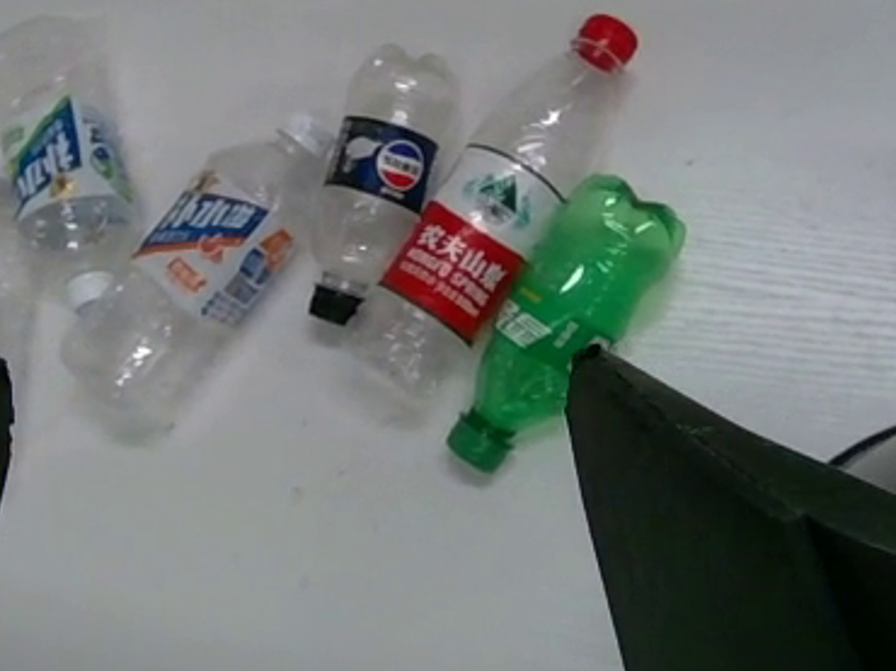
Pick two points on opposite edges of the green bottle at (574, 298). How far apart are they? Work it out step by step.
Physical size ≈ 15.2 cm
Endpoints: (467, 460), (639, 202)
Size in the image = sqrt((639 - 467)^2 + (460 - 202)^2) = 310 px
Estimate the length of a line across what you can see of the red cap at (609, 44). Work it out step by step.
Physical size ≈ 3.1 cm
Endpoints: (581, 26), (630, 58)
Size in the image = sqrt((630 - 581)^2 + (58 - 26)^2) = 59 px
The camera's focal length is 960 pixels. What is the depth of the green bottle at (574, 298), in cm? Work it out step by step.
Distance = focal length * physical size / size in the image = 960 * 15.2 / 310 = 47.1 cm
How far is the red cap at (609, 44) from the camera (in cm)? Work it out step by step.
Distance = focal length * physical size / size in the image = 960 * 3.1 / 59 = 50.4 cm
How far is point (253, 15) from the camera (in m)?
0.634
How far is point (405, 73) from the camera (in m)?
0.521
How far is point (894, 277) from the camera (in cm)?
46.6
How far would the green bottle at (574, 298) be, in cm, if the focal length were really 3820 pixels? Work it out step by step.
Distance = focal length * physical size / size in the image = 3820 * 15.2 / 310 = 187.3 cm
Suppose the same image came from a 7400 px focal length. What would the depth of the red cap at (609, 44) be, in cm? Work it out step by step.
Distance = focal length * physical size / size in the image = 7400 * 3.1 / 59 = 388.8 cm
